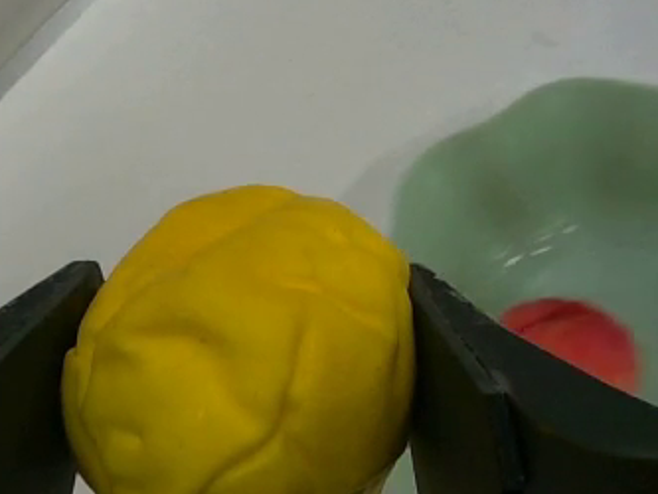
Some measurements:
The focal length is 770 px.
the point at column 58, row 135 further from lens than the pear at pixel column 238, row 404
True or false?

true

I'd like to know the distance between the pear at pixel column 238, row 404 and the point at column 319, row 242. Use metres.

0.029 metres

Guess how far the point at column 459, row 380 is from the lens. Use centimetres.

10.4 centimetres

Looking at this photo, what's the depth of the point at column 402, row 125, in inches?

16.9 inches

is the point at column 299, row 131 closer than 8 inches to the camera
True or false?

false

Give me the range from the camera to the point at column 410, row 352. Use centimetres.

12.5 centimetres

